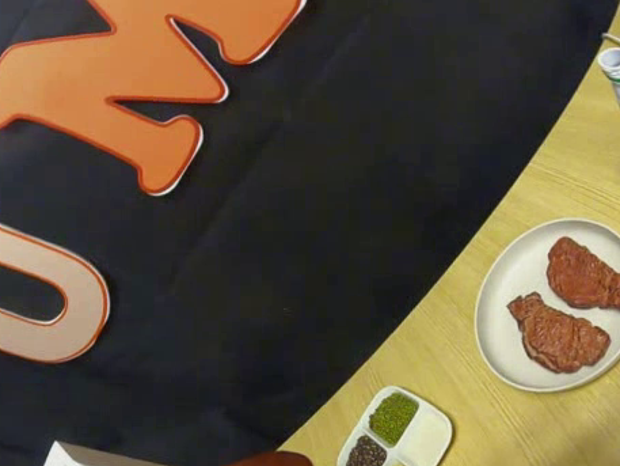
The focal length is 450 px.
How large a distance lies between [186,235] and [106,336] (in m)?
0.24

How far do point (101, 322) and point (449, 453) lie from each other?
0.56m

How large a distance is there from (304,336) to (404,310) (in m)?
0.18

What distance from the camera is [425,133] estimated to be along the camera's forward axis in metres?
0.60

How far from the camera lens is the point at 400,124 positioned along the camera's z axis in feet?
1.94

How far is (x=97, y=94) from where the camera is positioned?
1.552 ft

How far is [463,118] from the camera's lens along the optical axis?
0.60 metres

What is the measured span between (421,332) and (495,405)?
19.3cm

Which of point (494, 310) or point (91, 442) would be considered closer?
point (494, 310)

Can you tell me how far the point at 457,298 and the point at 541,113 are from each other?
0.39 meters

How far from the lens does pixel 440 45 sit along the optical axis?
0.55 metres

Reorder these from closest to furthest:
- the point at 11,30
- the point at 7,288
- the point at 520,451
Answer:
the point at 520,451, the point at 11,30, the point at 7,288

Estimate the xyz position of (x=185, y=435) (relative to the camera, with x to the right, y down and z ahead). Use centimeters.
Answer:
(-25.5, 48.3, 79.0)

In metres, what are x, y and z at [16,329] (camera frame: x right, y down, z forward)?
(-0.481, 0.164, 0.575)

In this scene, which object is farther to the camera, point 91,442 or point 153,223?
point 91,442

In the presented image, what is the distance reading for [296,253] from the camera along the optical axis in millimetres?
644

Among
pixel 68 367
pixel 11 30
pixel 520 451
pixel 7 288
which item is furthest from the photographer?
pixel 68 367

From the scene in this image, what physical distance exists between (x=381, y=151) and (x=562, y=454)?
481 mm

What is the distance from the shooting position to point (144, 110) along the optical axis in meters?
0.50

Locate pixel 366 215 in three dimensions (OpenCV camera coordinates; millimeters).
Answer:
(85, -31, 642)

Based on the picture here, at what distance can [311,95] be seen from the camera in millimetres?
546

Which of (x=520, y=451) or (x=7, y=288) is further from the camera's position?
(x=7, y=288)

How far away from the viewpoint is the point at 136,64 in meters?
0.47
